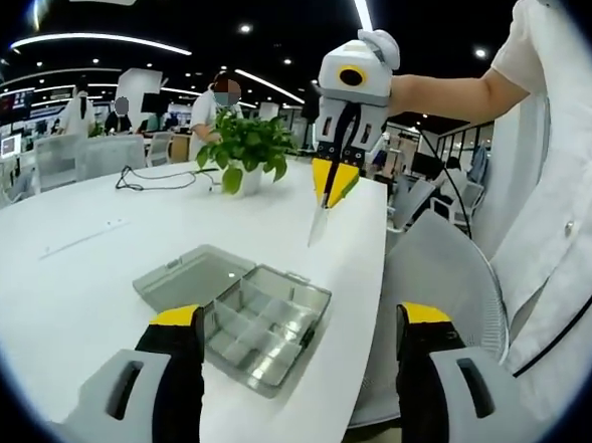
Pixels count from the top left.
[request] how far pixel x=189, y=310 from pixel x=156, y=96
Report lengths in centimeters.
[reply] 416.1 cm
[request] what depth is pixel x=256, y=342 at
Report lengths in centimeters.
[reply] 21.2 cm
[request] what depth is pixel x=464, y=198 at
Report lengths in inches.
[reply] 67.3 in
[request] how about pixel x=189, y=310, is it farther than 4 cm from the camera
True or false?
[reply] true
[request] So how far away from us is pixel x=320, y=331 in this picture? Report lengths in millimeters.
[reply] 257 mm
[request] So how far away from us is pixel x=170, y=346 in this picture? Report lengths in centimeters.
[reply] 6.5 cm
